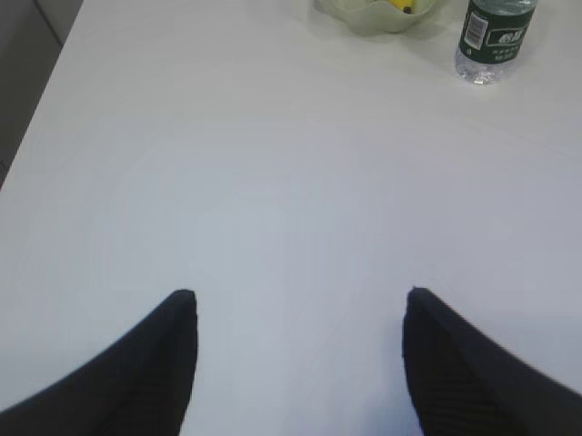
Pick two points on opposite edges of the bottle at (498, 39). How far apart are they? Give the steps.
Real size ≈ 5.7 cm
Endpoints: (462, 30), (520, 45)
Size in pixels = √((520 - 462)² + (45 - 30)²) = 60 px
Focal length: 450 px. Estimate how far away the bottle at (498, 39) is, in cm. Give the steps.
Depth = focal length · real size / size in pixels = 450 · 5.7 / 60 = 42.8 cm
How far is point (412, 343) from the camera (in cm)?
10.9
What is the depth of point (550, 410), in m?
0.066
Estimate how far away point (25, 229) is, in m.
0.405
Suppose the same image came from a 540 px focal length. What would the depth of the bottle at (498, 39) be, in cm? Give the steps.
Depth = focal length · real size / size in pixels = 540 · 5.7 / 60 = 51.3 cm
